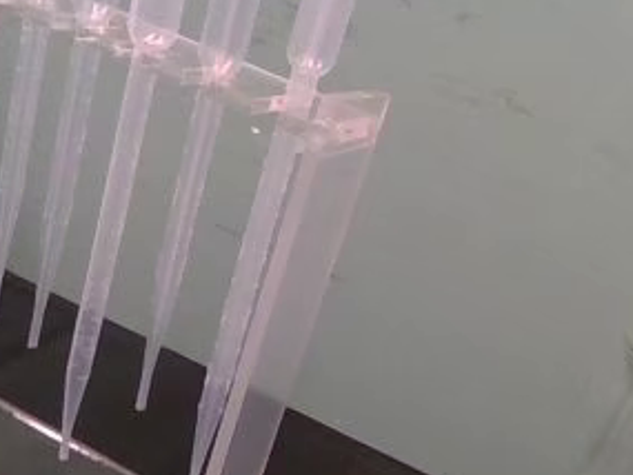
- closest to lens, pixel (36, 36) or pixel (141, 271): pixel (36, 36)
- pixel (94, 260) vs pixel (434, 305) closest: pixel (94, 260)
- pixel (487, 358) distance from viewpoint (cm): 67.6
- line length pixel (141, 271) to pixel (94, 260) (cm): 44.7
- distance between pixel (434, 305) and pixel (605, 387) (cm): 14.5
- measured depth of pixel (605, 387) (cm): 64.0
